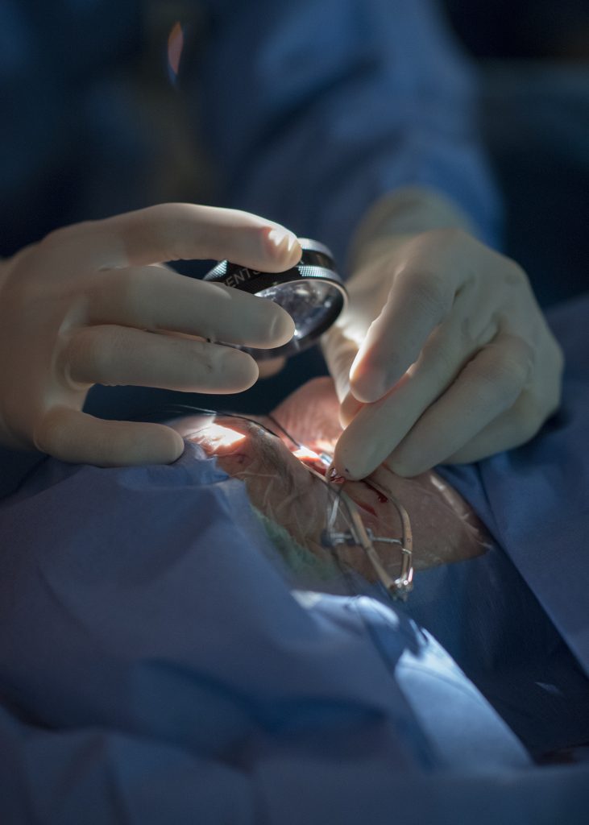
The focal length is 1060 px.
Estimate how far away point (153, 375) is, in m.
0.344
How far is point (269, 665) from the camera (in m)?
0.271
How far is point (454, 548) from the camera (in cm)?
34.0
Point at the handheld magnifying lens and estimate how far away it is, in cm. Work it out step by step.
Pixel: (292, 296)
Opposite edges: (204, 279), (346, 304)
Apparent size = √((346 - 204)² + (304 - 279)²) = 144 px
Real size ≈ 5.0 cm
Depth = focal length · real size / apparent size = 1060 · 5.0 / 144 = 36.8 cm
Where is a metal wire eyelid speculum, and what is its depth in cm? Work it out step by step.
Pixel: (354, 519)
Opposite edges: (177, 405), (412, 577)
Apparent size = √((412 - 177)² + (577 - 405)²) = 291 px
Real size ≈ 8.6 cm
Depth = focal length · real size / apparent size = 1060 · 8.6 / 291 = 31.3 cm
